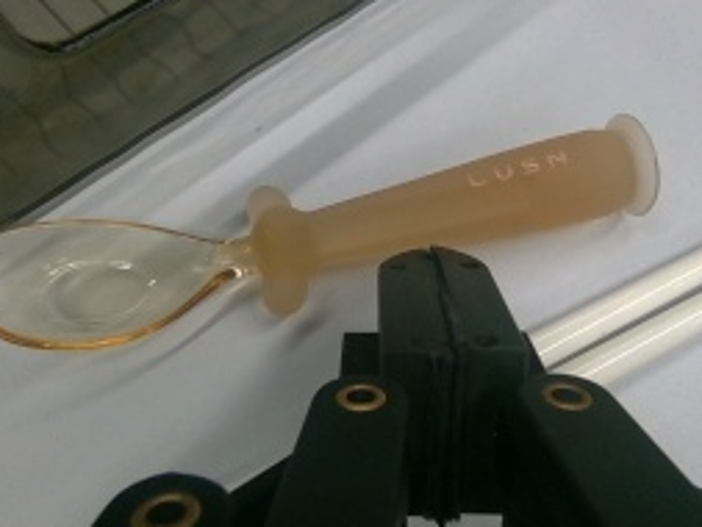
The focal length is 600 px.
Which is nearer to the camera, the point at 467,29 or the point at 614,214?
the point at 614,214

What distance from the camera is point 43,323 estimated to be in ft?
0.399

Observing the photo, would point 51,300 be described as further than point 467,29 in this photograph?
No

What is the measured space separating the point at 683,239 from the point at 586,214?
0.024 meters

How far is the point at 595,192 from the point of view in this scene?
0.116 metres

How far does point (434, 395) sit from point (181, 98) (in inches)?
3.69

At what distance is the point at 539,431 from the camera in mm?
64

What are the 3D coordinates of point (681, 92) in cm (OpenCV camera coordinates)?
(7.9, -4.1, 14.1)

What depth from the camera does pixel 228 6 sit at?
126 mm

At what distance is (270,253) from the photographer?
0.115m

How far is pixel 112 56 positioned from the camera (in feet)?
0.380

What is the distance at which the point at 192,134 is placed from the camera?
0.467 feet

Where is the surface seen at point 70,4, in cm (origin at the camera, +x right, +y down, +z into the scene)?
(-7.3, -6.8, 15.8)

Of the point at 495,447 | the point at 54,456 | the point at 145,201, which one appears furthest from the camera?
the point at 145,201

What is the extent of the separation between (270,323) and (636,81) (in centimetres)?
10.5

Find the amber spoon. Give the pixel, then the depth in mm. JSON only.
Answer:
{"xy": [339, 231], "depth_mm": 116}

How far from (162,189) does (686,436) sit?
0.117m

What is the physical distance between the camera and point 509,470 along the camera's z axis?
71mm
